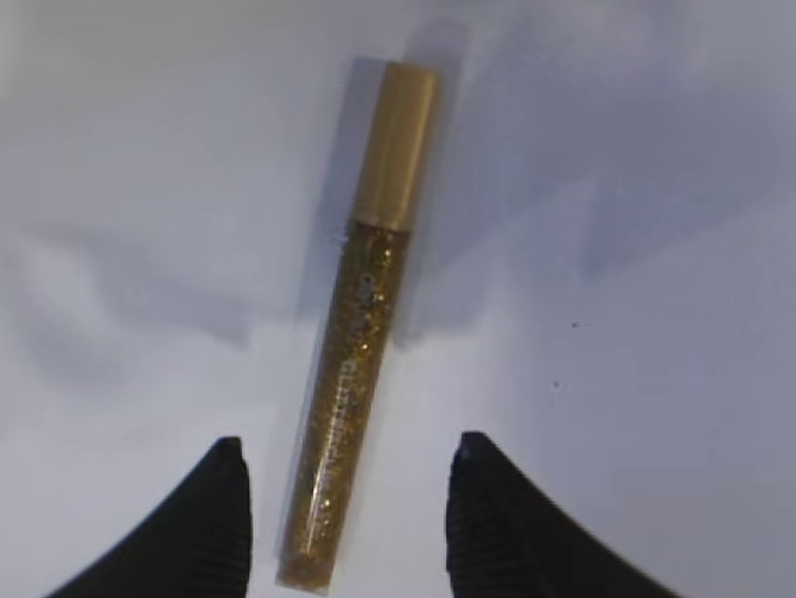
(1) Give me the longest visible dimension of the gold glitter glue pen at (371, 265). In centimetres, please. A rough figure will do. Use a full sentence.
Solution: The longest side of the gold glitter glue pen at (371, 265) is approximately 13 centimetres.
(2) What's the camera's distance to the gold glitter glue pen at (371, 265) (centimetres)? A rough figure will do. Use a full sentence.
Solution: Measured from the camera, the gold glitter glue pen at (371, 265) is 15 centimetres away.
